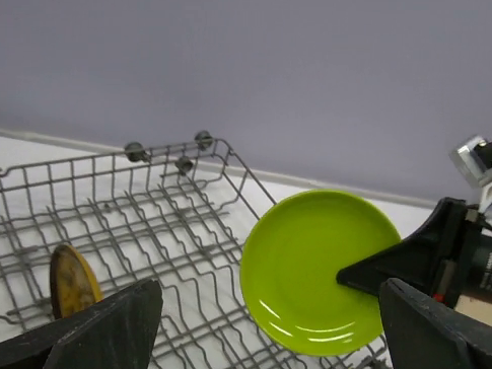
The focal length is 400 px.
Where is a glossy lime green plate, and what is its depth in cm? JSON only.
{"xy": [315, 232], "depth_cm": 36.0}
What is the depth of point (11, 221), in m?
0.544
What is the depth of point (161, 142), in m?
0.729
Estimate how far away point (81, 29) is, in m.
0.565
